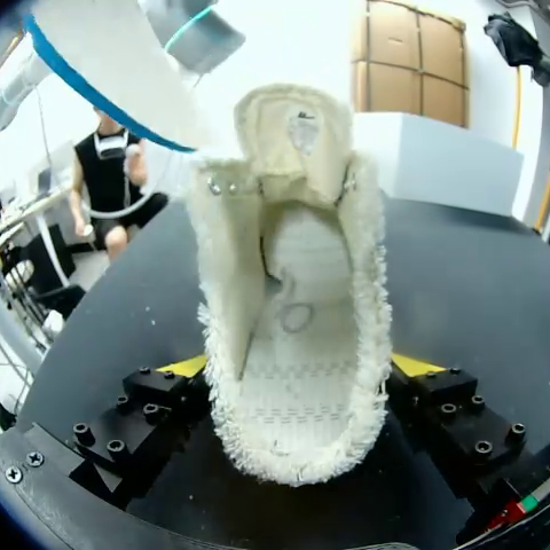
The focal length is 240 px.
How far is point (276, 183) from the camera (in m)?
0.16
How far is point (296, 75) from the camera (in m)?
1.10
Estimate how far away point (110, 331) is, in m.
0.14
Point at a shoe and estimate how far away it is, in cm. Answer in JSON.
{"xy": [291, 345], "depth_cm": 12.3}
